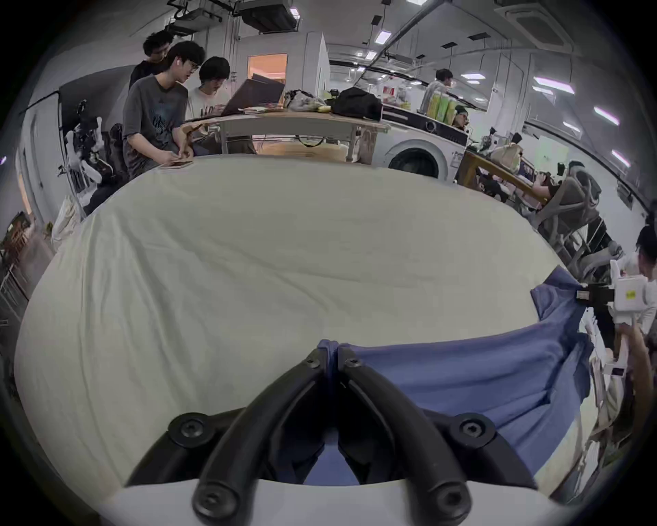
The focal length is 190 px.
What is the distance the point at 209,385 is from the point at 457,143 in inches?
55.96

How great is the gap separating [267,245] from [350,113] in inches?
34.64

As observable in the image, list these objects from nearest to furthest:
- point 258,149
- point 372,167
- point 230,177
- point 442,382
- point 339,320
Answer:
point 442,382 → point 339,320 → point 230,177 → point 372,167 → point 258,149

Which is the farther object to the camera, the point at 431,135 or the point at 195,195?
the point at 431,135

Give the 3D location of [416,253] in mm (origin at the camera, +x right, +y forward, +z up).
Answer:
(155, 324, 18)

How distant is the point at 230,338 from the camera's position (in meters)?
0.181

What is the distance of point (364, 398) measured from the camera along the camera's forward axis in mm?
66

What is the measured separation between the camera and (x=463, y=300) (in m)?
0.260

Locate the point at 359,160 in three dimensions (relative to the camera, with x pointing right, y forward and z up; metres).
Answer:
(0.189, 1.087, 0.641)

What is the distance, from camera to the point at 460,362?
131mm

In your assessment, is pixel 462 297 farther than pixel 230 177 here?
No

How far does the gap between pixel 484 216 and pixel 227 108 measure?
112.8 cm

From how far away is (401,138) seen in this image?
2.943ft

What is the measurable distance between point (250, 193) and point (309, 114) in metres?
0.588

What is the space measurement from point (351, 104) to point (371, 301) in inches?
38.15

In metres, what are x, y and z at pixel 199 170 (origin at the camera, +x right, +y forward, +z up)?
(-0.438, 0.519, 0.317)

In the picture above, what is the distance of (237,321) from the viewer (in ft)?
0.645

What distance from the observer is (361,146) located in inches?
39.69

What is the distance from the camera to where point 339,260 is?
0.287 meters

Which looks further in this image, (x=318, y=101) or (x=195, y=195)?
(x=318, y=101)

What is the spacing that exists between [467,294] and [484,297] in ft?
0.145

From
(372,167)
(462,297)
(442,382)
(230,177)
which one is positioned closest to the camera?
(442,382)

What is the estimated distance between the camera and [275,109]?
2.413 ft
